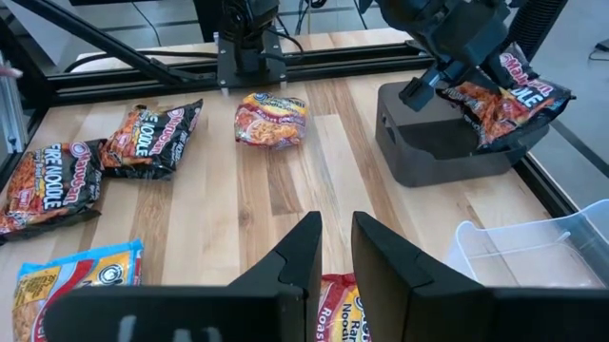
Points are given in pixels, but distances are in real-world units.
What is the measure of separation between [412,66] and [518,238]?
386 millimetres

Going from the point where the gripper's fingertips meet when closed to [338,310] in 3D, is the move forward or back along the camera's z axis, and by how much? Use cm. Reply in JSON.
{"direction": "forward", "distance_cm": 17.0}

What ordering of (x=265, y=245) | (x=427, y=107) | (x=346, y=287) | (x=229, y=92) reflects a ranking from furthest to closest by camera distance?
(x=229, y=92)
(x=427, y=107)
(x=265, y=245)
(x=346, y=287)

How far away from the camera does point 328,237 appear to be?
37.8 cm

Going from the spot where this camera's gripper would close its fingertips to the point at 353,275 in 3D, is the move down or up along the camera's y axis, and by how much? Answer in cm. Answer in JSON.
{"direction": "down", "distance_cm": 8.6}

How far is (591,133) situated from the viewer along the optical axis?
177.0cm

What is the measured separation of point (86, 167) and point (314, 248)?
429 mm

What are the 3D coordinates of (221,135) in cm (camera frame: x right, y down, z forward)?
(-14.0, -6.2, 49.3)

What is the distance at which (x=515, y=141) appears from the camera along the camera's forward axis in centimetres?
40.5

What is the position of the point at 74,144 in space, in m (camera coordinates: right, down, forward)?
(-0.315, -0.039, 0.410)

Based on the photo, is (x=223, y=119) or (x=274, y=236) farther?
(x=223, y=119)

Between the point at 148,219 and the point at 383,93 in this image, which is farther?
the point at 383,93

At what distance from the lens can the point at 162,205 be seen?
40.4 cm

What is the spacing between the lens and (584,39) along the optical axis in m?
2.435

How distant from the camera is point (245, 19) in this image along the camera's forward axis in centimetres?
48.0

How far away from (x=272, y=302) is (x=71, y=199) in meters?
0.435

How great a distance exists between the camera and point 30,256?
1.159ft

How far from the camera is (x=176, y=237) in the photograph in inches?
14.68

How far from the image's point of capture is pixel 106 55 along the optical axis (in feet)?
1.997

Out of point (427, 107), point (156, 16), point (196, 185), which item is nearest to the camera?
point (196, 185)

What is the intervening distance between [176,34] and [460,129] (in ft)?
7.842

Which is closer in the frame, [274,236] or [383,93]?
[274,236]

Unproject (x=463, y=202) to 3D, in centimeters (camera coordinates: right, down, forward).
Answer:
(21.0, 3.9, 41.5)

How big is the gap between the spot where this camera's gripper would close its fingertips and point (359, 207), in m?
0.305

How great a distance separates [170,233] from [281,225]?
0.135 metres

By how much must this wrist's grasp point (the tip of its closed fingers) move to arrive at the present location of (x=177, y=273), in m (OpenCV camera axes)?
(-0.158, 0.093, 0.236)

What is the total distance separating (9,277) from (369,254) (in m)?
0.442
